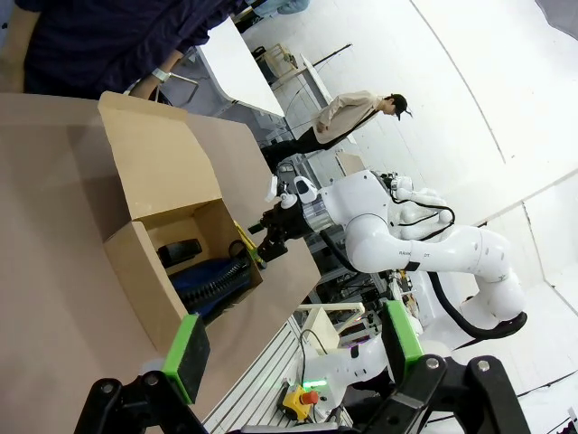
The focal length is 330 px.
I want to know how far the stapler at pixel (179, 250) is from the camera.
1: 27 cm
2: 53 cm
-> 2: 53 cm
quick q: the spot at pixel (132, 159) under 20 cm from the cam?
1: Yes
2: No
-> 2: No
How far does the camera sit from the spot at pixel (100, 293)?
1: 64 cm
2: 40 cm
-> 2: 40 cm
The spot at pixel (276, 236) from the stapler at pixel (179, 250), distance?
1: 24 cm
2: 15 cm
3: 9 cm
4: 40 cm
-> 1: 24 cm
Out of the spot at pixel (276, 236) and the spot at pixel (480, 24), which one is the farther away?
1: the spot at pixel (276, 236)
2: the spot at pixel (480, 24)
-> 2: the spot at pixel (480, 24)
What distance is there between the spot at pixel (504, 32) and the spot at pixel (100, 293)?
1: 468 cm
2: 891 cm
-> 1: 468 cm
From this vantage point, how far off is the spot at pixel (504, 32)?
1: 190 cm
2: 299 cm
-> 2: 299 cm
